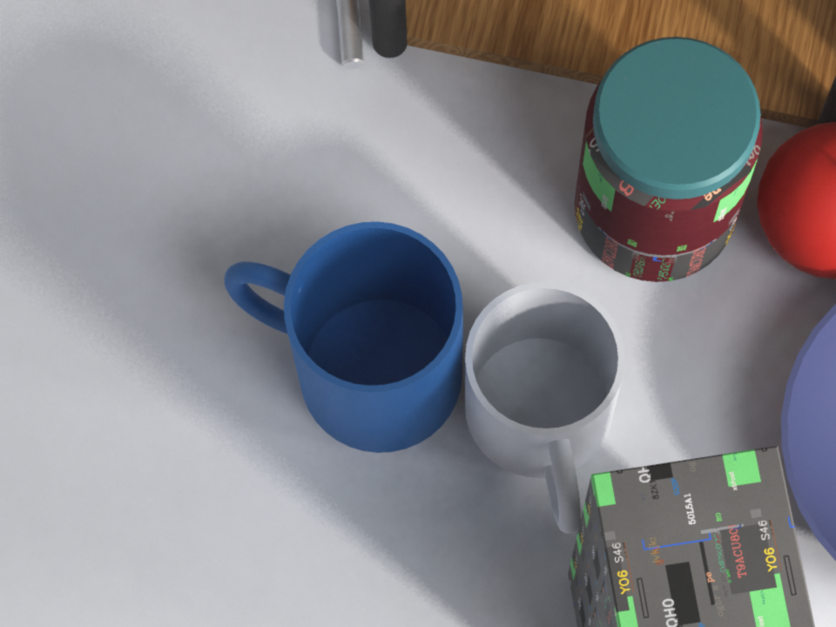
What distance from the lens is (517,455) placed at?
1.058 m

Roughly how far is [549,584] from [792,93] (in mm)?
272

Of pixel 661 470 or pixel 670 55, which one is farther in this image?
pixel 670 55

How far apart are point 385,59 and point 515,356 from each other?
16.9 centimetres

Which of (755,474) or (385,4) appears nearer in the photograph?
(755,474)

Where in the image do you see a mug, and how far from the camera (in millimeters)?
(367, 332), 1110 millimeters

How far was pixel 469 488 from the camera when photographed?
1.091 m

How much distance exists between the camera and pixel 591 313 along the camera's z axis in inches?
41.00

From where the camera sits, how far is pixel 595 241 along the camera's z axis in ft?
3.617

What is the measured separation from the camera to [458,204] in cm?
113.4

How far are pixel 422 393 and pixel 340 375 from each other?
9.4 centimetres

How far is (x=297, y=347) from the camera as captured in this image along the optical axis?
100.1cm

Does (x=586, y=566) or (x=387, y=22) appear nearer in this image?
(x=586, y=566)

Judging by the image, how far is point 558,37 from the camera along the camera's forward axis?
1147 mm

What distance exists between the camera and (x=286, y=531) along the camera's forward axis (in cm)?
108.6

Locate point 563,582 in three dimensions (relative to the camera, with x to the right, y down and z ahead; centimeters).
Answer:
(6.8, 12.5, 107.6)

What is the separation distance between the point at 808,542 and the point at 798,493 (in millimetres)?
52

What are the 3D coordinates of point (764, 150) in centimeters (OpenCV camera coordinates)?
(17.1, -8.1, 114.0)
